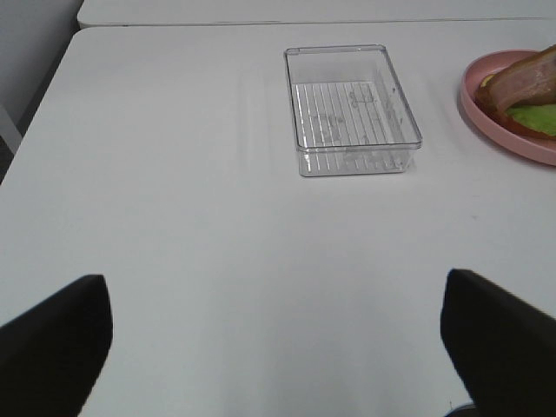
> How much extra depth does the spot at (487,214) have over the spot at (373,374)?
About 11 cm.
> the depth at the spot at (525,159)?
Depth: 50 cm.
> What distance separates the spot at (218,82) from the camera?
Close to 59 cm.
> How far off is the spot at (261,213) from whoever took this picture?
About 45 cm from the camera.
